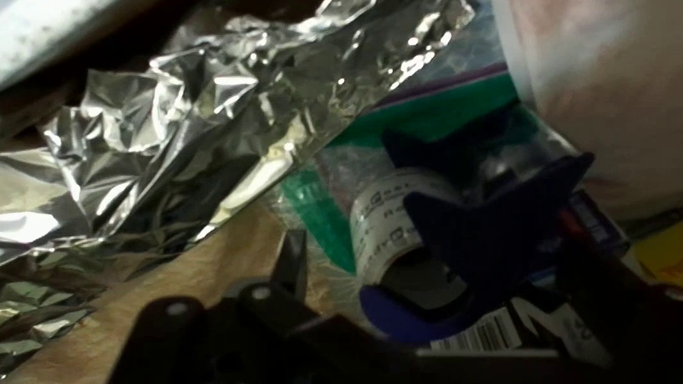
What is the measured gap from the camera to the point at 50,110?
0.492 feet

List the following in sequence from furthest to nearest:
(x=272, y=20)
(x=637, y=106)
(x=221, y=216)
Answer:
1. (x=221, y=216)
2. (x=637, y=106)
3. (x=272, y=20)

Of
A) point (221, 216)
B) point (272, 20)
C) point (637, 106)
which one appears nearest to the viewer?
point (272, 20)

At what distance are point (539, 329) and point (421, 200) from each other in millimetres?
82

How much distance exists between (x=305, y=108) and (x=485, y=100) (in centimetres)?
7.1

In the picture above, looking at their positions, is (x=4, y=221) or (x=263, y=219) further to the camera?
(x=263, y=219)

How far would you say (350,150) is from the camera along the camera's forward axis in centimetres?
19.6

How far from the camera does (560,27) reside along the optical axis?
0.469 ft

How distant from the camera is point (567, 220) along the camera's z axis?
0.161 meters

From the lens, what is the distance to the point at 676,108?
0.163 m

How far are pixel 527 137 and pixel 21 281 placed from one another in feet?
0.667

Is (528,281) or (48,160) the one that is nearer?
(48,160)

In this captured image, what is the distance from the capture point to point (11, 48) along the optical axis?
95mm

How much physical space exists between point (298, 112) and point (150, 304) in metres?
0.090

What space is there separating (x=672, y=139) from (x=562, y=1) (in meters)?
0.076

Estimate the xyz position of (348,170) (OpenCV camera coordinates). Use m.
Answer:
(0.003, -0.009, 0.201)

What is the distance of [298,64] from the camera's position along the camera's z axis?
0.159 m

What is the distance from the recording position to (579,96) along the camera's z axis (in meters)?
0.162

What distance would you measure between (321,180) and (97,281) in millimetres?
101

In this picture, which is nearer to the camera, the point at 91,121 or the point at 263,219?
the point at 91,121

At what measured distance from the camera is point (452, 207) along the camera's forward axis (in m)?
0.147

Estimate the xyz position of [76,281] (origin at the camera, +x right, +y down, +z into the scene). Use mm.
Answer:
(-108, 37, 192)

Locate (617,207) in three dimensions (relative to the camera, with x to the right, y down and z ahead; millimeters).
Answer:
(117, 6, 199)
